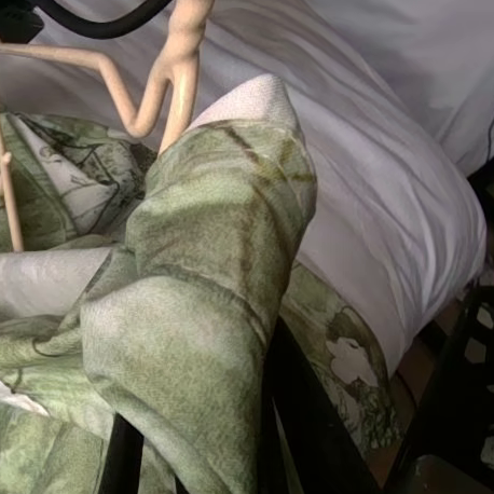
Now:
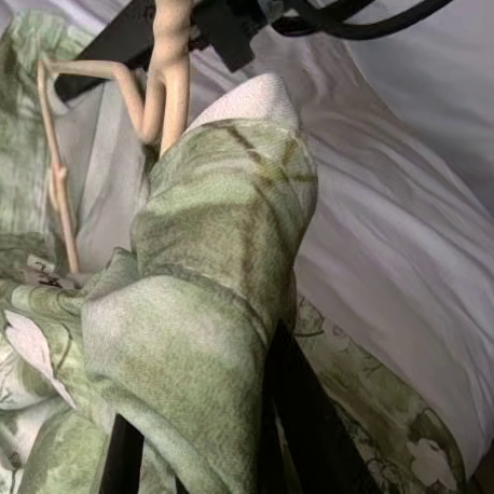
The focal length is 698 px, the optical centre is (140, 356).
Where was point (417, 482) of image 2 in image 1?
[337, 380]
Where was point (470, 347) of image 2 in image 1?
[390, 244]
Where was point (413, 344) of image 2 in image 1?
[332, 243]
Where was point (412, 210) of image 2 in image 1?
[328, 104]
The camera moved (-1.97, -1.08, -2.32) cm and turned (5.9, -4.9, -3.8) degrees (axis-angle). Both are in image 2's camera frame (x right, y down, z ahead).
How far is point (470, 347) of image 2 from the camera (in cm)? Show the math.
Same point in image 1: (390, 244)
Lens distortion: small
Without the rotation = (390, 244) rotated by (-5.9, 4.9, 3.8) degrees = (461, 333)
Disparity in y = 333 - 347 = -14 px
Pixels from centre = 333 - 356 = -23 px
Depth = (focal length * move down - pixels from centre * move ahead) / disparity = (698 * (-1.08) - (-23) * (-2.32)) / (-14) = (-753.84 - 53.36) / (-14) = -807.2 / (-14) = 57.7 cm
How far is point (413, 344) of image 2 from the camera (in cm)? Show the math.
Same point in image 1: (332, 243)
Lens distortion: small
Without the rotation = (332, 243) rotated by (-5.9, 4.9, 3.8) degrees = (400, 329)
Disparity in y = 329 - 344 = -15 px
Pixels from centre = 329 - 356 = -27 px
Depth = (focal length * move down - pixels from centre * move ahead) / disparity = (698 * (-1.08) - (-27) * (-2.32)) / (-15) = (-753.84 - 62.64) / (-15) = -816.48 / (-15) = 54.4 cm
